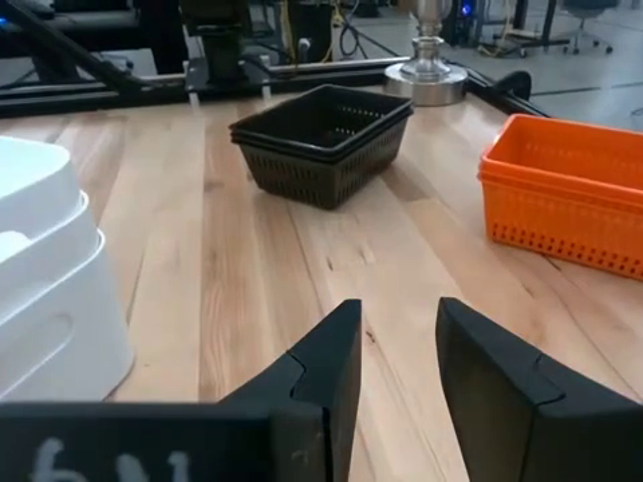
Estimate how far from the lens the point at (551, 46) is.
4.206 m
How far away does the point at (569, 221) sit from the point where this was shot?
0.292 m
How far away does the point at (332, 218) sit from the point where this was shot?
0.377 m
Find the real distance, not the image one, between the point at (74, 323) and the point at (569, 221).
0.306 m
